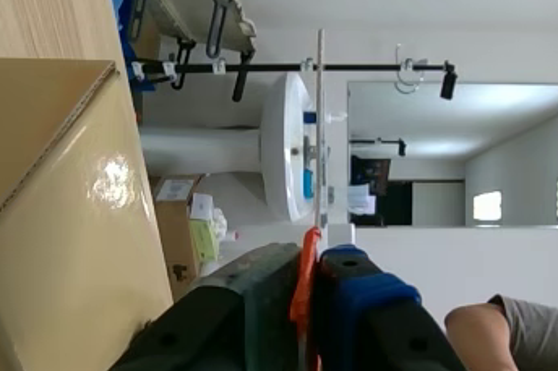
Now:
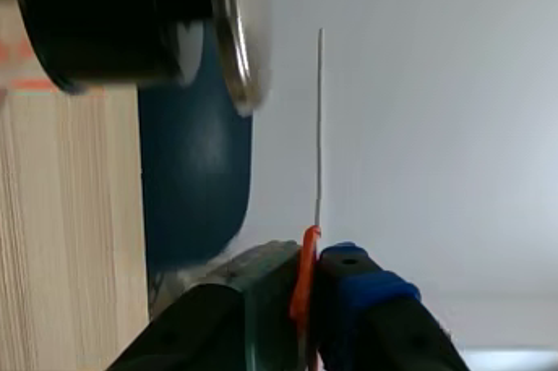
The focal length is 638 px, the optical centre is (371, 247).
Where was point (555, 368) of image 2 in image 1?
out of view
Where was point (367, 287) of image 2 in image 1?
on the gripper
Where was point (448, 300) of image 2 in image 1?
[452, 32]
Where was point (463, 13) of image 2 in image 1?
out of view
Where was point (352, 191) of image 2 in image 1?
out of view
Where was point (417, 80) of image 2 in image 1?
out of view
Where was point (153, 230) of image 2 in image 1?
out of view
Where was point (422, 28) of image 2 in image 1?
out of view
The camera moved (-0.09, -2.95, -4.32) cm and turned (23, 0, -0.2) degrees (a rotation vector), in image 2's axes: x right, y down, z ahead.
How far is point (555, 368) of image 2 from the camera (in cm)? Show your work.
In image 1: out of view, so can't triangulate
Depth ≈ 263.3 cm
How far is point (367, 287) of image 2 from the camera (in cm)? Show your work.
In image 1: it moves with the camera, so can't triangulate
Depth ≈ 10.5 cm
